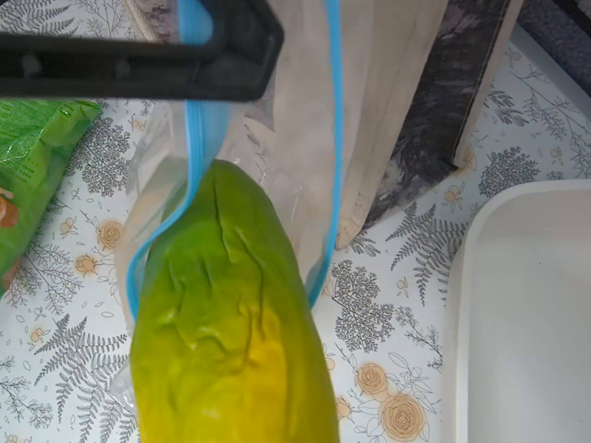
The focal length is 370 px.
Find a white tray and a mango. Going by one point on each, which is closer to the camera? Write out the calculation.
White tray: at (554, 374), depth ≈ 33.7 cm
Mango: at (227, 358), depth ≈ 7.6 cm
Comparison: 7.6 < 33.7
Answer: mango
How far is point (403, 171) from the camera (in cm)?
35.2
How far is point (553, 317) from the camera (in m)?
0.345
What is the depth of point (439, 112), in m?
0.325
